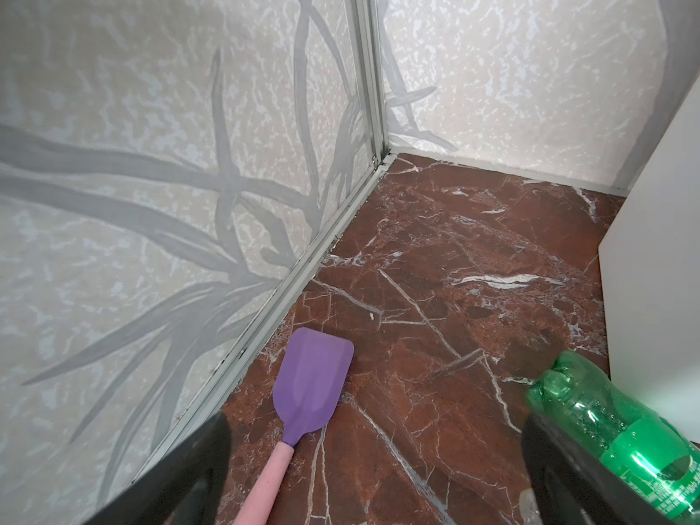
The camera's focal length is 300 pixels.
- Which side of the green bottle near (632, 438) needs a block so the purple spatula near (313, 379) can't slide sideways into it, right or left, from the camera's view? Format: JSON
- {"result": "left"}
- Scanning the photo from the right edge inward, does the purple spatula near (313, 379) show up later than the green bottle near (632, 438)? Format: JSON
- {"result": "yes"}
